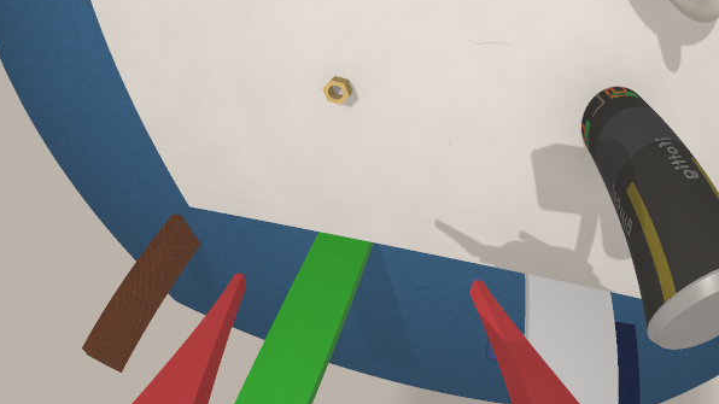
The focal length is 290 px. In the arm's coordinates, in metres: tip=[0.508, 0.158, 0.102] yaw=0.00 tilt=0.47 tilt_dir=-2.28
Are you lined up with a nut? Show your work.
Nut: at (333, 94)
Going straight down, the gripper lands at: (416, 118)
Gap right in the picture ≈ -0.056 m
Gap up in the picture ≈ 0.007 m
Picture right, in the arm's axes = (cos(yaw), sin(yaw)) = (cos(0.00), sin(0.00)) = (1.000, 0.000)
Picture up, in the arm's axes = (-sin(yaw), cos(yaw)) = (0.000, 1.000)
Move = gap right * picture right + gap up * picture up = -0.056 * (1.000, 0.000) + 0.007 * (0.000, 1.000) = (-0.056, 0.007) m
Target = tip + move = (0.508, 0.158) + (-0.056, 0.007) = (0.452, 0.165) m
Distance to move = sqrt((-0.056)^2 + 0.007^2) = 0.056 m
Lined up (within 0.02 m)? 0.056 >= 0.02, so no
